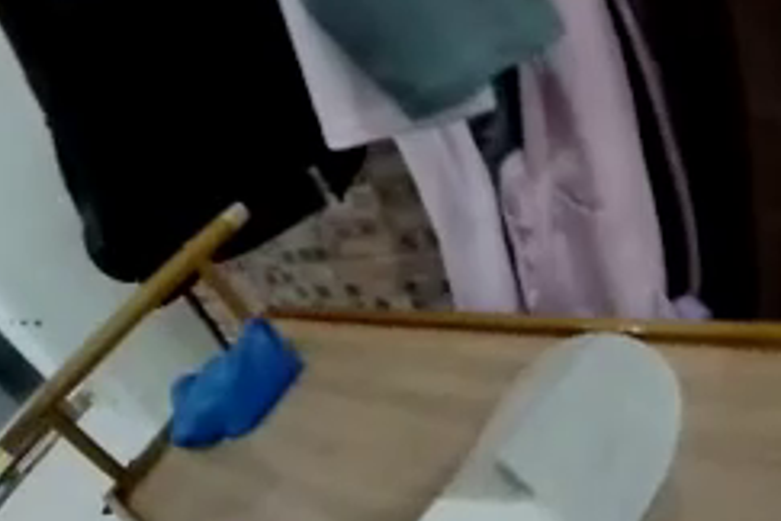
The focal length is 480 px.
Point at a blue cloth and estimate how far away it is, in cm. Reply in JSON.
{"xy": [223, 400], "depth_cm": 45.1}
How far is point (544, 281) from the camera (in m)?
0.453
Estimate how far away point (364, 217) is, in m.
1.077
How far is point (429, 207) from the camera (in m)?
0.516
